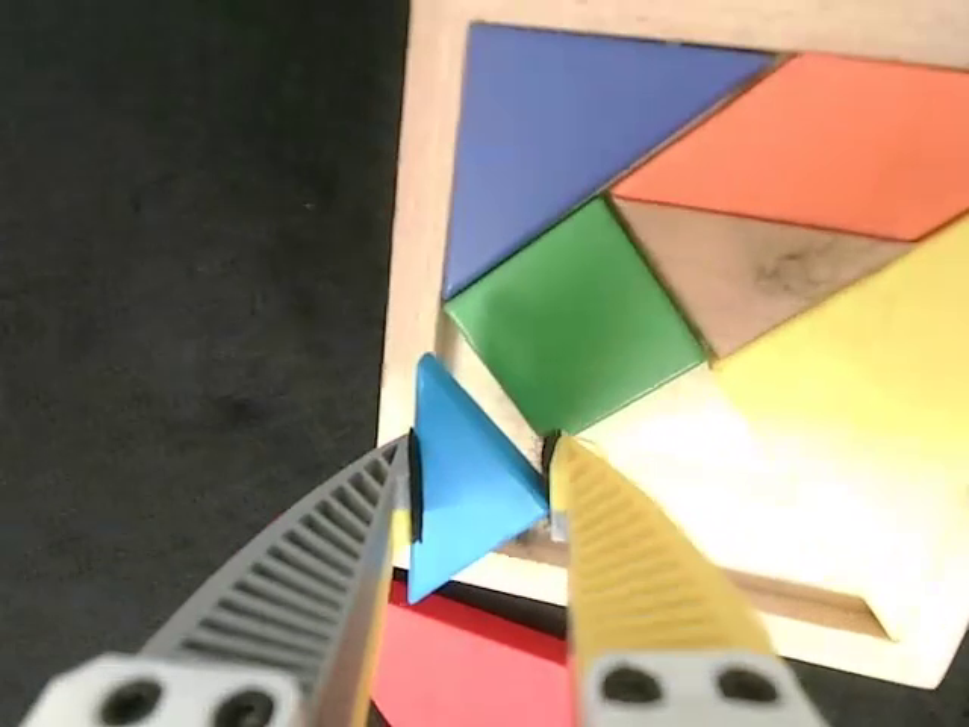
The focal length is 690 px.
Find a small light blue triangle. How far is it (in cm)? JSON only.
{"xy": [462, 485], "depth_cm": 12.0}
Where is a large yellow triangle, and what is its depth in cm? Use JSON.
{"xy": [848, 394], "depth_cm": 12.3}
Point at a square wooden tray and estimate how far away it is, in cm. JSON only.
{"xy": [417, 182], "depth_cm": 12.8}
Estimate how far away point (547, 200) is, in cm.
12.4
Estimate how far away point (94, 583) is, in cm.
20.0
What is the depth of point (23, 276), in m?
0.168
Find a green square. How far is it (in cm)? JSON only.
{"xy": [576, 318], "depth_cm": 12.7}
